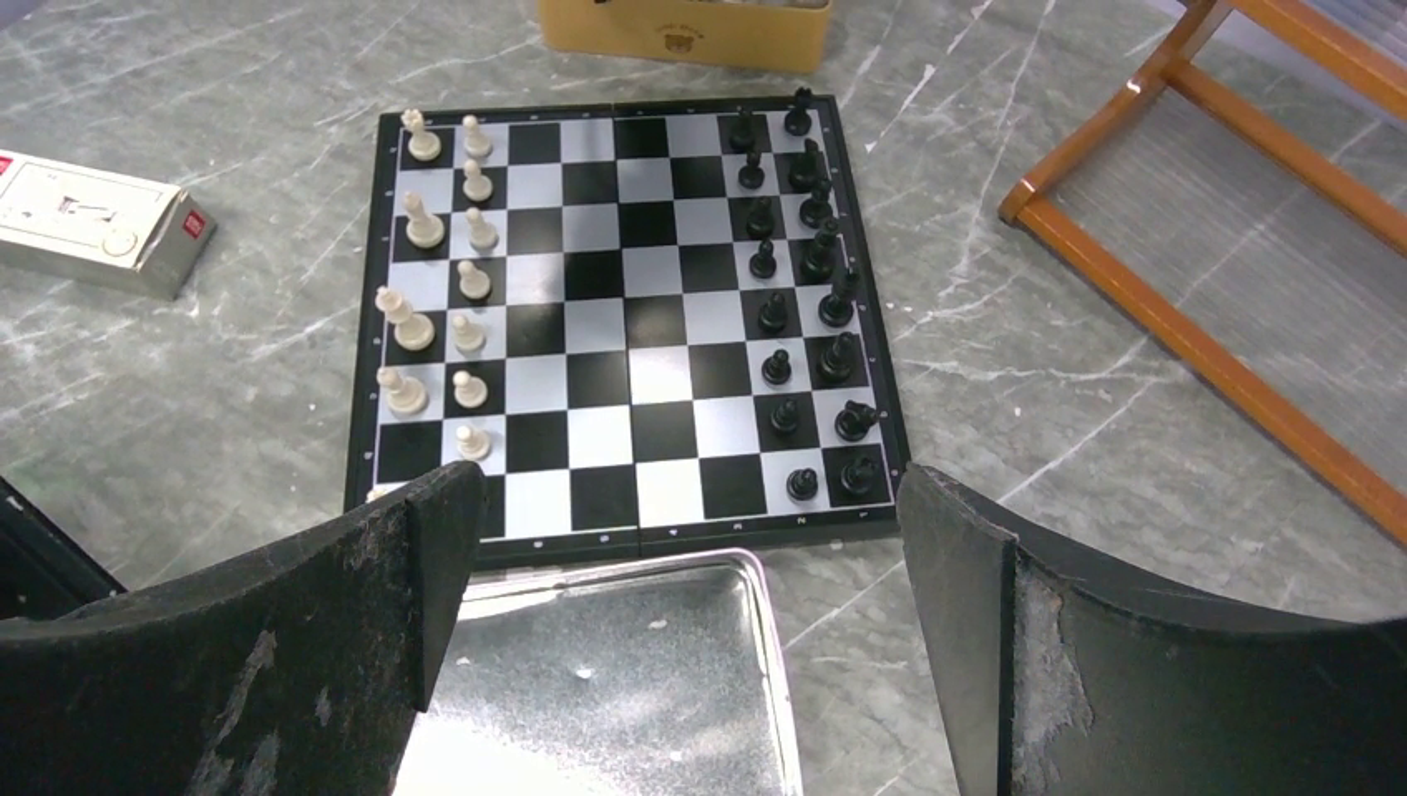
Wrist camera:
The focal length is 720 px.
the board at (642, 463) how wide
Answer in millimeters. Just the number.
281
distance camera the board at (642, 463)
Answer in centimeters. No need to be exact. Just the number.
36
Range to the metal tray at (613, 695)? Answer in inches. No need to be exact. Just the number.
13
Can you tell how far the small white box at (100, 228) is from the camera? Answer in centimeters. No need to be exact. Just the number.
38
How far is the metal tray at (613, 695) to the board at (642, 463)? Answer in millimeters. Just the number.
110
